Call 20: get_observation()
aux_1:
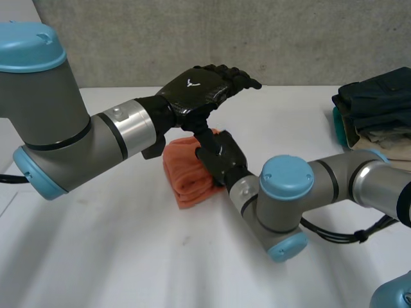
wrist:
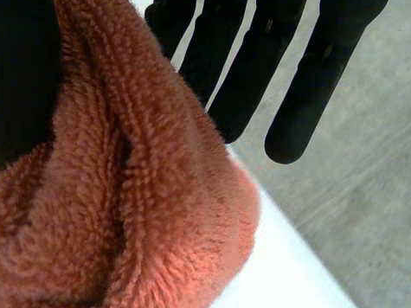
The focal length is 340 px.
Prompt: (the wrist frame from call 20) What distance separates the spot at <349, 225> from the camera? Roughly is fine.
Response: Somewhere near 55 cm.

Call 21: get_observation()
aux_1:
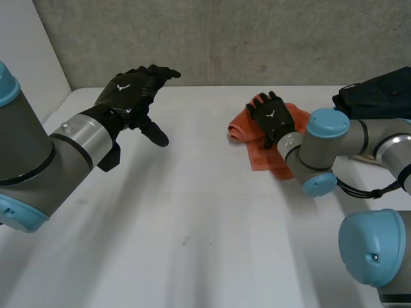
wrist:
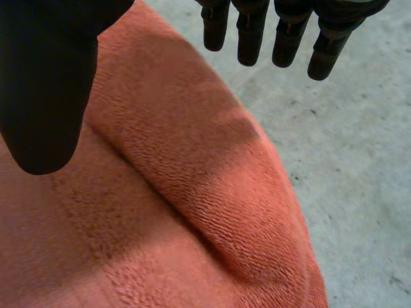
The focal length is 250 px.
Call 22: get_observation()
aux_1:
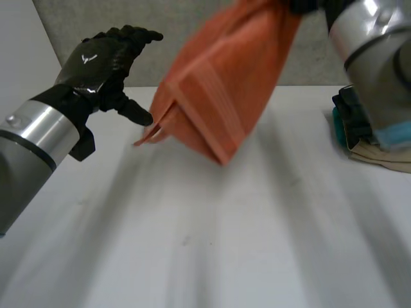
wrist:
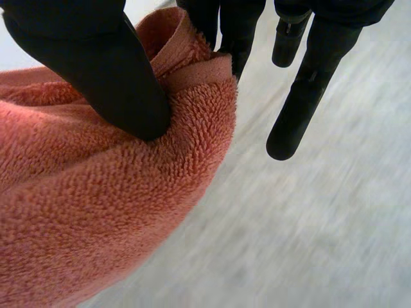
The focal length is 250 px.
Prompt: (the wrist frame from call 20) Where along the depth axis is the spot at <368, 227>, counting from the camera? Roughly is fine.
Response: Depth: 54 cm.

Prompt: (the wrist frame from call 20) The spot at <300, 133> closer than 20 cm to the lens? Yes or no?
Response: Yes.

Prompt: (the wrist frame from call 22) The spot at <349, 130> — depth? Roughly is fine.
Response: Estimated at 63 cm.

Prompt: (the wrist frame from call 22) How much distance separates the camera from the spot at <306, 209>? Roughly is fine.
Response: 56 cm from the camera.

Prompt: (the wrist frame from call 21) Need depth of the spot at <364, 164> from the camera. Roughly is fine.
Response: I'd estimate 40 cm.

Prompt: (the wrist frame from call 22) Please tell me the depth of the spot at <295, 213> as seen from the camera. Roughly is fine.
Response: Looks like 56 cm.

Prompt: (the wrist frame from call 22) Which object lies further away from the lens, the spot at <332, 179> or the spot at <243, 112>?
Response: The spot at <243, 112> lies farther out.

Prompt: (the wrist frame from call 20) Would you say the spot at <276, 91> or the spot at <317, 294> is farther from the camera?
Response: That would be the spot at <276, 91>.

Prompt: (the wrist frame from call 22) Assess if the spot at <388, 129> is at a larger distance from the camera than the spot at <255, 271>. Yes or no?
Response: Yes.

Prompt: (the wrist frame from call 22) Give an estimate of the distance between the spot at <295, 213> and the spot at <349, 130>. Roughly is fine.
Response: Around 26 cm.

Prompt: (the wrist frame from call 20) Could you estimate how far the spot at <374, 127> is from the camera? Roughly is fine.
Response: Around 56 cm.

